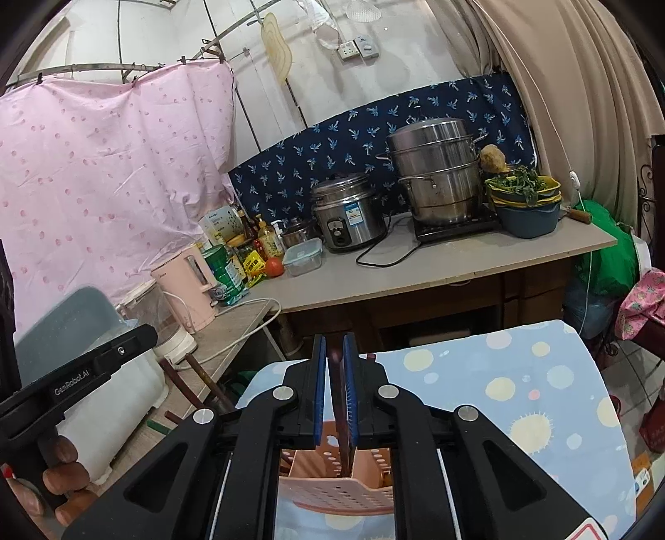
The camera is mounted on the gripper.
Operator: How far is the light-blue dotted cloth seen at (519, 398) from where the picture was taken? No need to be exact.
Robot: 27 cm
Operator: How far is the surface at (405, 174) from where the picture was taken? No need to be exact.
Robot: 73 cm
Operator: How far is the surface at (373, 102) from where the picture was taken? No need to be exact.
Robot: 88 cm
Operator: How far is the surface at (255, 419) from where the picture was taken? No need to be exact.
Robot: 6 cm
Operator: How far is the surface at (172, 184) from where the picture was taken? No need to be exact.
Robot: 89 cm
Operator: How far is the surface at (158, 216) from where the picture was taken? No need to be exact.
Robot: 79 cm
